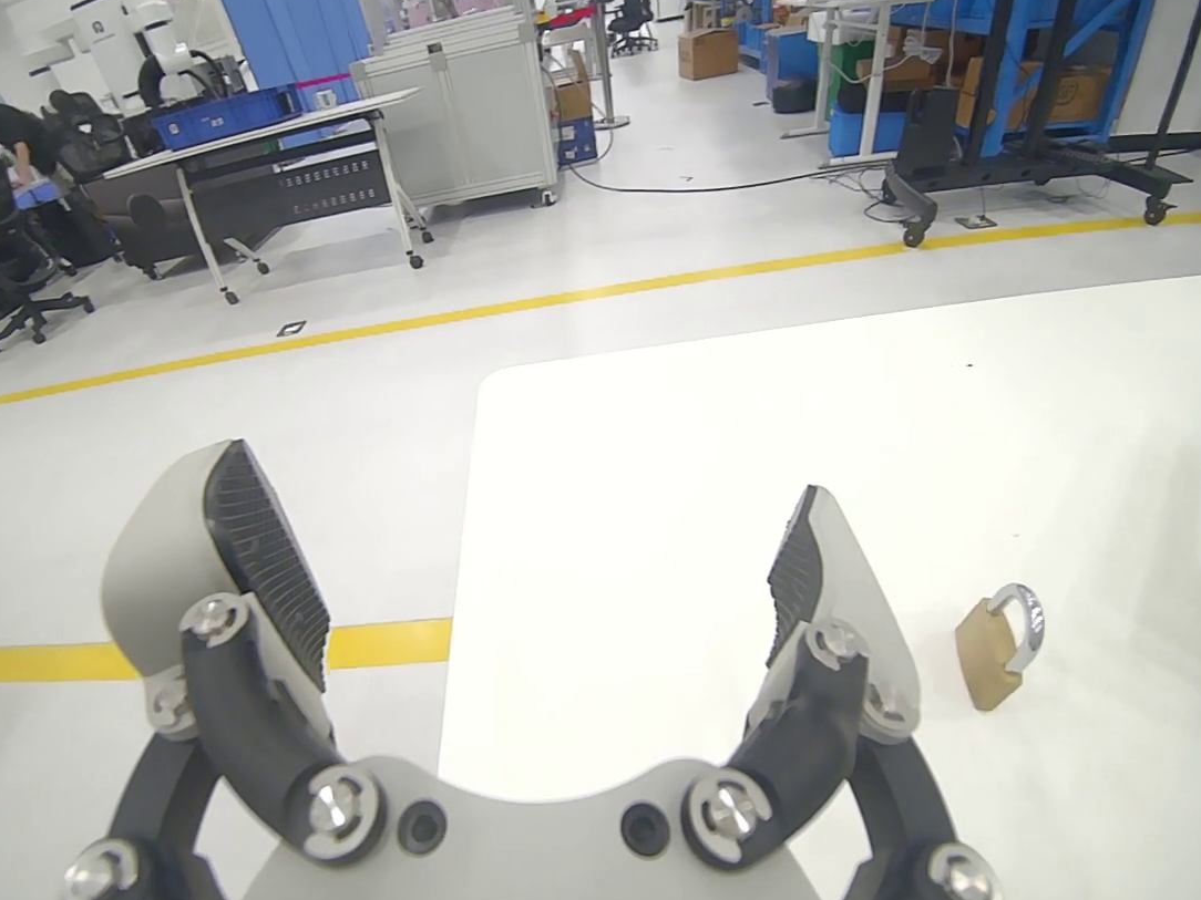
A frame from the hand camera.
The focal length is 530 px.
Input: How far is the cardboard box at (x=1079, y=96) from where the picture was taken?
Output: 85.5 in
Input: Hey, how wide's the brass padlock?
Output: 1.4 in
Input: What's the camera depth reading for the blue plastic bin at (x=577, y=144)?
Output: 140.7 in
